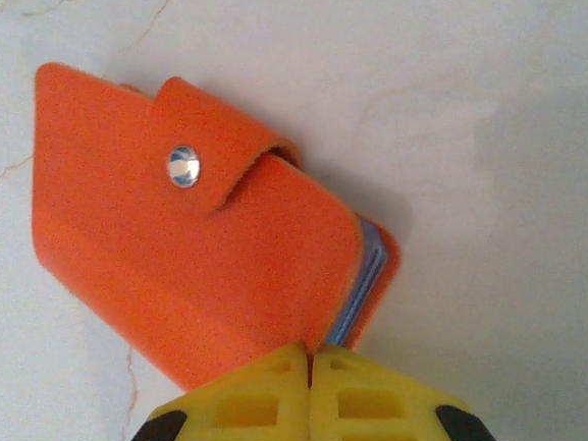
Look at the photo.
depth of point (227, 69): 0.10 metres
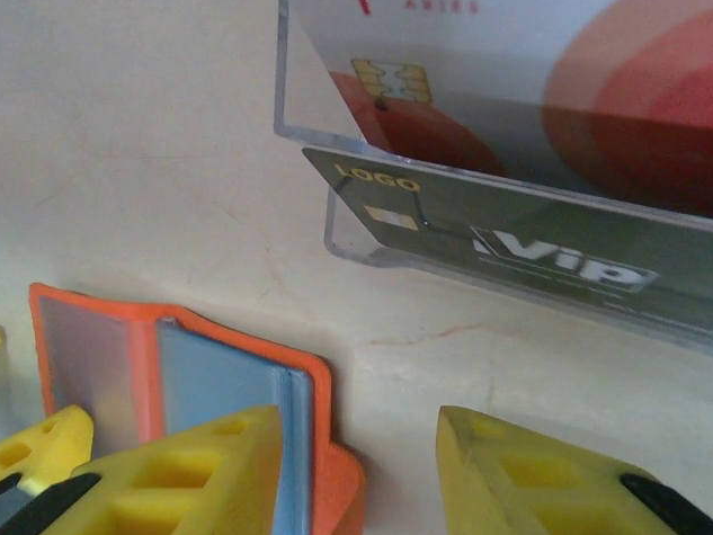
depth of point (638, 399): 0.10 metres
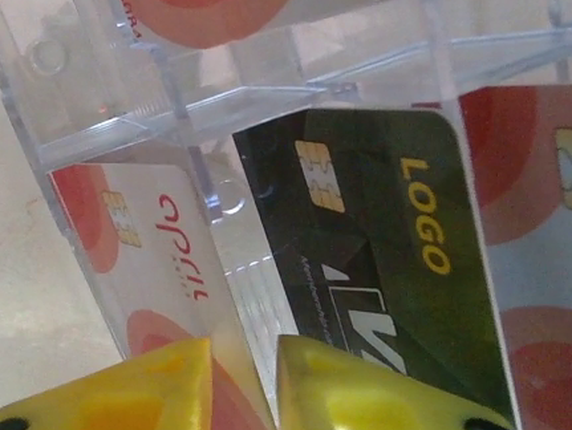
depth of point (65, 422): 0.06 metres
